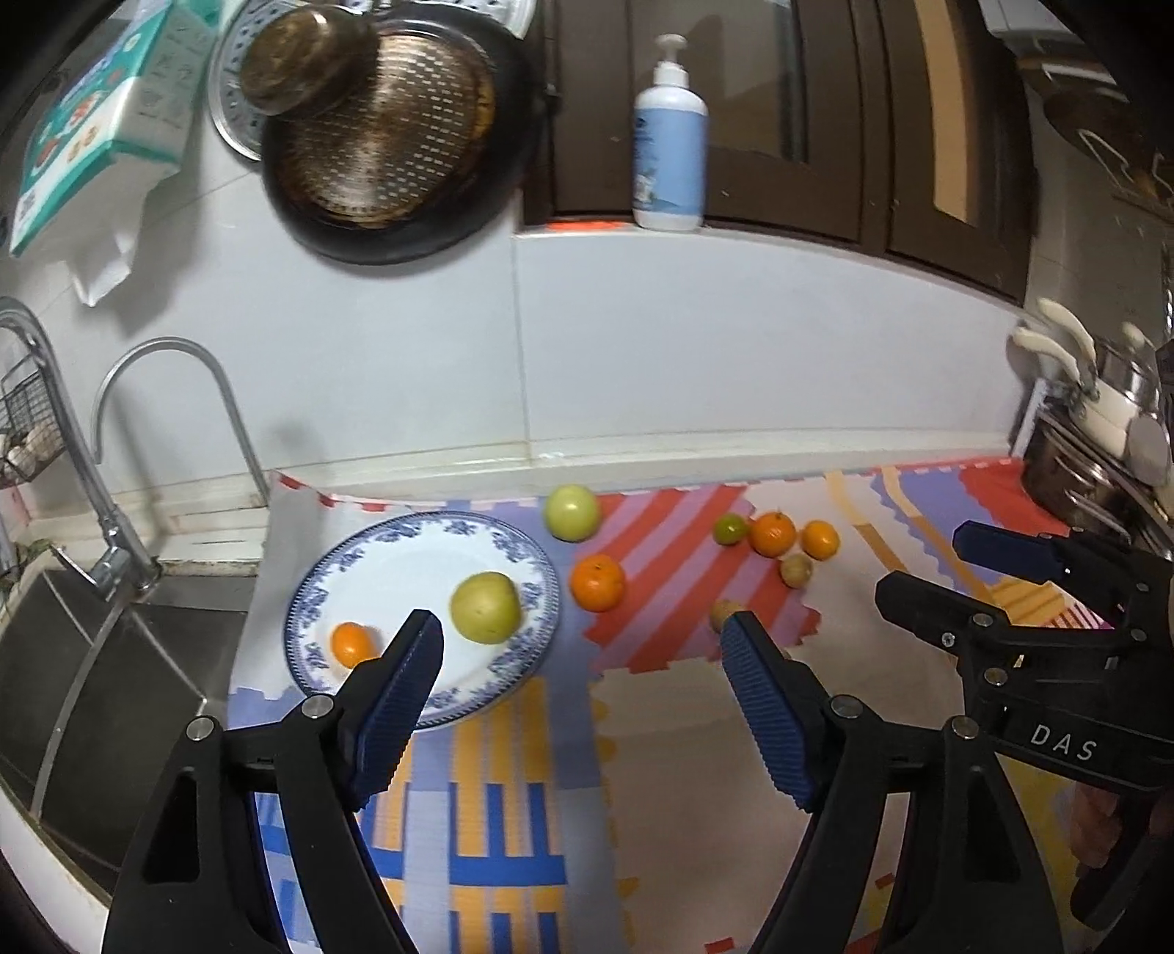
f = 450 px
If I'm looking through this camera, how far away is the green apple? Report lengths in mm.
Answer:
Approximately 368 millimetres
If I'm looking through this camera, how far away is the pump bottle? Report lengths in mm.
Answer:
Approximately 267 millimetres
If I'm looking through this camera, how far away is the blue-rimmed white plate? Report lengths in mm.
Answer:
Approximately 361 millimetres
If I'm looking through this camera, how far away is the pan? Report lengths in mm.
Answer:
Approximately 214 millimetres
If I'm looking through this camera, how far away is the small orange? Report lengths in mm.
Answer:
Approximately 263 millimetres
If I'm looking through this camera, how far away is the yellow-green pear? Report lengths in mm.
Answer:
Approximately 273 millimetres
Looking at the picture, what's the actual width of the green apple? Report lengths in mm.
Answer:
Approximately 49 millimetres
